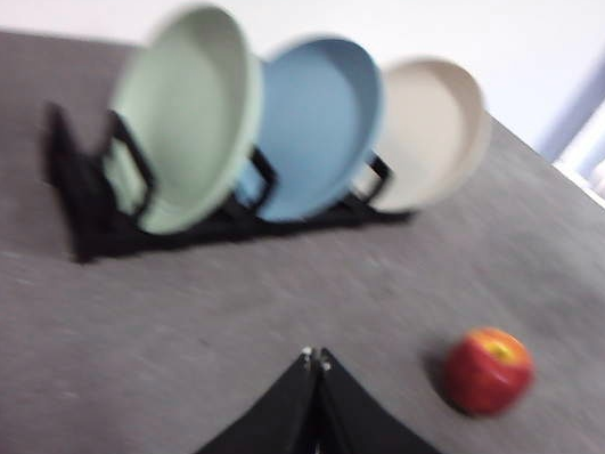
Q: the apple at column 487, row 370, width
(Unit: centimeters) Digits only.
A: 7.7
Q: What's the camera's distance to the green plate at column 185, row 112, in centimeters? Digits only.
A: 47.3
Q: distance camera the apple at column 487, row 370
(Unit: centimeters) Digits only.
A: 41.8
